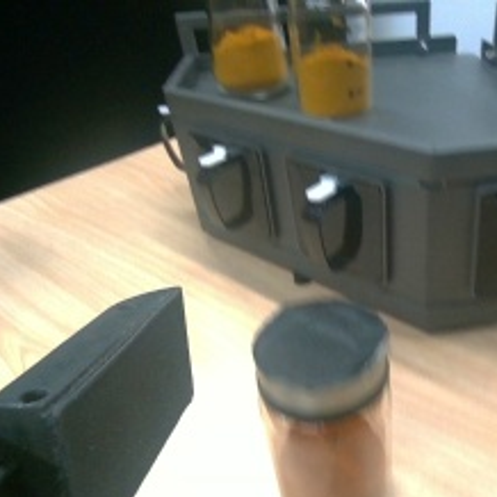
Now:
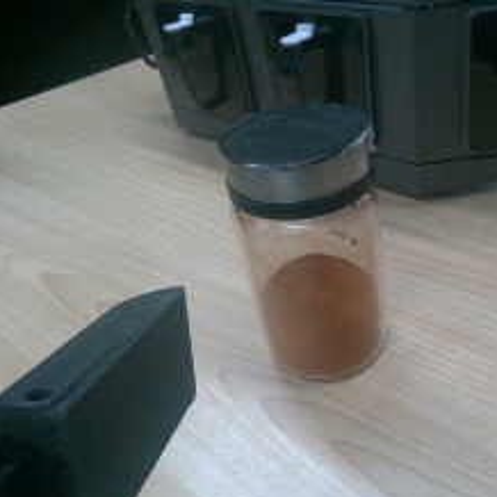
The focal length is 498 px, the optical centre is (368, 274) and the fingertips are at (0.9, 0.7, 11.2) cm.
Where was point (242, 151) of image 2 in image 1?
[273, 360]
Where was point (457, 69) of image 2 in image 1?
[466, 234]
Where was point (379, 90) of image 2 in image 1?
[394, 243]
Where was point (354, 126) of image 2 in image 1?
[372, 335]
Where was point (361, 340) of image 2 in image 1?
out of view
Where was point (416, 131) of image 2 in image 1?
[427, 281]
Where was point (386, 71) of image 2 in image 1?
[402, 229]
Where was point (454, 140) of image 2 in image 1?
[462, 290]
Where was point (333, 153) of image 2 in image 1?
[354, 371]
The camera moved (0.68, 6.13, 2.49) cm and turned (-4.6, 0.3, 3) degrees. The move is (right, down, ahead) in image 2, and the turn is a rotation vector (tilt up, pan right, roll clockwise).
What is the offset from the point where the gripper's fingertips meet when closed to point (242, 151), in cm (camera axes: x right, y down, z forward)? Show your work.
Same point in image 1: (273, 360)
Lens distortion: small
Without the rotation = (273, 360) rotated by (4.6, -0.3, -3) degrees = (275, 324)
Shift in y = 324 − 151 = 173 px
Pixels from centre = 324 − 274 = 50 px
Depth = (focal length × move down − pixels from centre × move ahead) ÷ shift = (498 × 6.13 − 50 × 2.49) ÷ 173 = (3052.74 − 124.5) ÷ 173 = 2928.24 ÷ 173 = 16.9 cm
Right of the camera = (x − centre x) × depth ÷ focal length = (242 − 368) × 16.9 ÷ 498 = -4.3 cm
Down from the camera = (y − centre y) × depth ÷ focal length = (151 − 274) × 16.9 ÷ 498 = -4.2 cm
Offset = (right, down, depth) − fingertips = (-4.3, -4.2, 16.9) − (0.9, 0.7, 11.2) = (-5.2, -4.9, 5.7) cm
Is that point where the fingertips would close? no
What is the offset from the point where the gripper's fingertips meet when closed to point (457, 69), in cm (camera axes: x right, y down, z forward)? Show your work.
Same point in image 1: (466, 234)
Lens distortion: small
Without the rotation = (466, 234) rotated by (4.6, -0.3, -3) degrees = (461, 188)
Shift in y = 188 − 69 = 119 px
Pixels from centre = 188 − 274 = -86 px
Depth = (focal length × move down − pixels from centre × move ahead) ÷ shift = (498 × 6.13 − (-86) × 2.49) ÷ 119 = (3052.74 − (-214.14)) ÷ 119 = 3266.88 ÷ 119 = 27.5 cm
Right of the camera = (x − centre x) × depth ÷ focal length = (457 − 368) × 27.5 ÷ 498 = 4.9 cm
Down from the camera = (y − centre y) × depth ÷ focal length = (69 − 274) × 27.5 ÷ 498 = -11.3 cm
Offset = (right, down, depth) − fingertips = (4.9, -11.3, 27.5) − (0.9, 0.7, 11.2) = (4.0, -12.0, 16.3) cm
Is that point where the fingertips would close? no
